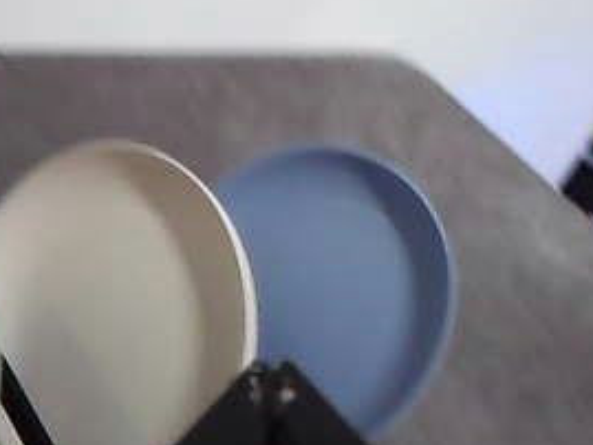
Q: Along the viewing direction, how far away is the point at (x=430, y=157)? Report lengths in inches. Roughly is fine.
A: 42 in
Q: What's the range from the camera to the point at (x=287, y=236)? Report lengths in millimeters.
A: 632 mm
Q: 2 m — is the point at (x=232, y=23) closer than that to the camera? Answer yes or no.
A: Yes
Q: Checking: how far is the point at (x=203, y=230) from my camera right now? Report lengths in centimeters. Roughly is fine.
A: 49 cm
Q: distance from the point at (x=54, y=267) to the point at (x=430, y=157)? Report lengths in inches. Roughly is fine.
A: 23 in
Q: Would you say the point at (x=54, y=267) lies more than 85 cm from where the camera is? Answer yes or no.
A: No
